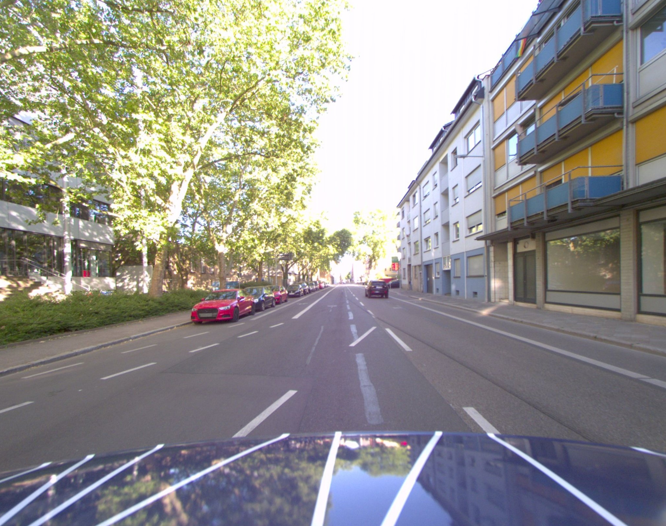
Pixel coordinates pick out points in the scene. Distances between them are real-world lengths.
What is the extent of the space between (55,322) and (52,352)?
2.03 m

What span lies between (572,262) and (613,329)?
208 inches

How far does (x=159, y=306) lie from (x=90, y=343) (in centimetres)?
535

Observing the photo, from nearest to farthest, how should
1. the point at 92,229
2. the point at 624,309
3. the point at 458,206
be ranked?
the point at 624,309 → the point at 458,206 → the point at 92,229

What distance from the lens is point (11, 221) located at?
19986mm

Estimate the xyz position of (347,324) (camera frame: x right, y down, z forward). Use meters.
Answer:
(0.60, 2.38, 11.26)

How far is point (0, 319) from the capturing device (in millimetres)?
8589

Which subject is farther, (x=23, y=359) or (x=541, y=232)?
(x=541, y=232)

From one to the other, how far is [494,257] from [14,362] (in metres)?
19.5

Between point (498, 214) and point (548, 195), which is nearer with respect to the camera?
point (548, 195)

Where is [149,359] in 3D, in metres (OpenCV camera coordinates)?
(-4.35, 2.31, 7.00)

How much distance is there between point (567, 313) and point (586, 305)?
1021mm

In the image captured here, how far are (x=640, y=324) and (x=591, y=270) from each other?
4.81 metres

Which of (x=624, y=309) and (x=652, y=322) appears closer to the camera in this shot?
(x=652, y=322)

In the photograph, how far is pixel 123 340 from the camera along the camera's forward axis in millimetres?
9322

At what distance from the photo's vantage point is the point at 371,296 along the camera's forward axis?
2485 cm

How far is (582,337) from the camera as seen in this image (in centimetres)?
770

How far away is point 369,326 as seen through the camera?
10.5 m

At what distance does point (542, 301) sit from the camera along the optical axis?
41.4ft

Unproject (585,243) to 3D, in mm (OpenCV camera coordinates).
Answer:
(10860, -788, 12591)

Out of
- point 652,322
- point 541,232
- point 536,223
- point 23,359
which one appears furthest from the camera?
point 541,232

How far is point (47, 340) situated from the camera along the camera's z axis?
8887 mm

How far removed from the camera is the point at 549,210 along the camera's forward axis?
1036 cm
